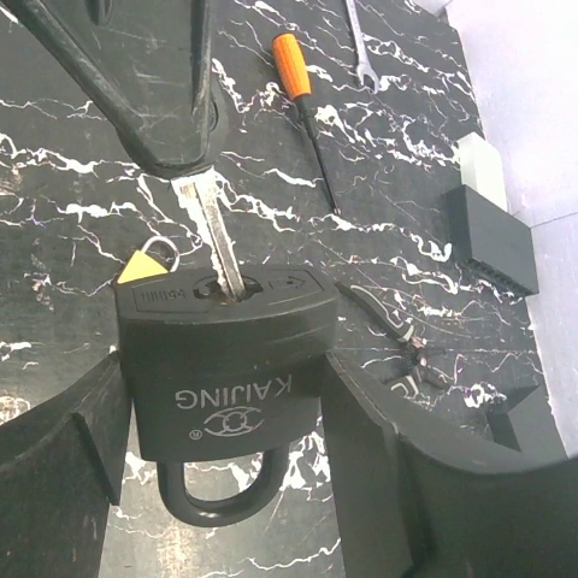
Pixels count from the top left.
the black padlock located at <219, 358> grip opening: 47 millimeters
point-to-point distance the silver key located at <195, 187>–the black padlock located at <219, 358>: 41 millimeters
